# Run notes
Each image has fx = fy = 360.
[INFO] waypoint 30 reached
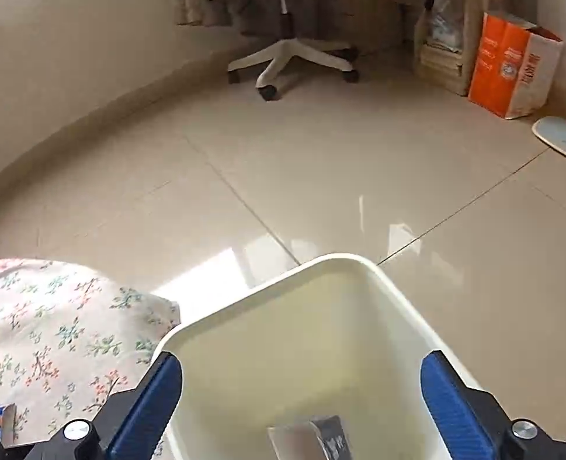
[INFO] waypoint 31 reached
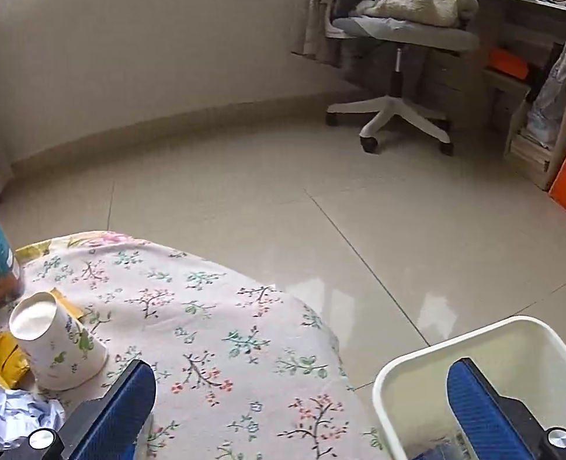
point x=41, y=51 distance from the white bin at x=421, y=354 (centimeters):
163
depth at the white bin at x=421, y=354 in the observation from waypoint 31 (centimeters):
29
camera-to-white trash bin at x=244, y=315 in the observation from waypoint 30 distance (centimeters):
32
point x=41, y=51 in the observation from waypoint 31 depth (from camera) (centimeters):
110
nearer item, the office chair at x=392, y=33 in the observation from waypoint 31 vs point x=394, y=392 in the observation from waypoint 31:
point x=394, y=392 in the observation from waypoint 31
